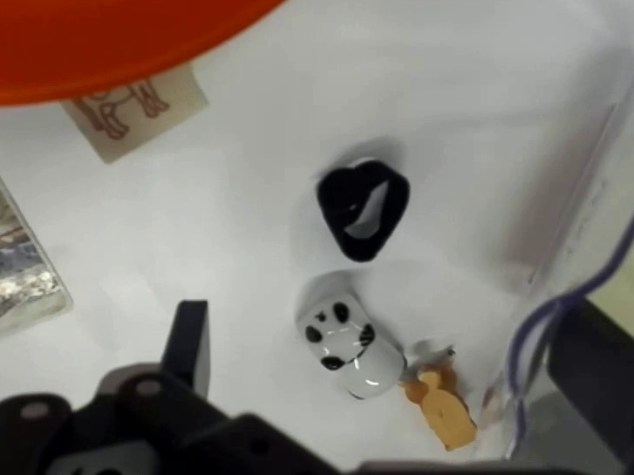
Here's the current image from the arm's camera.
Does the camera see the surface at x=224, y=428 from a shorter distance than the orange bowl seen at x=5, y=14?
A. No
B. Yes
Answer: B.
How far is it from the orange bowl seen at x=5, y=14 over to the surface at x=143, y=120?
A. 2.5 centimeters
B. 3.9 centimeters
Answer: B.
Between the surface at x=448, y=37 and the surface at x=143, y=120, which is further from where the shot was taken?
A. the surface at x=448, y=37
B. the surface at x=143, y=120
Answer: A.
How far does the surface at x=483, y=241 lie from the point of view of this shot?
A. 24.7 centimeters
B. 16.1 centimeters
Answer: A.
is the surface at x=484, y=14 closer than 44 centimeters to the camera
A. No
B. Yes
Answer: B.
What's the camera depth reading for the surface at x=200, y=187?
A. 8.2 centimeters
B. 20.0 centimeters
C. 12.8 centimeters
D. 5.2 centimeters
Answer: B.
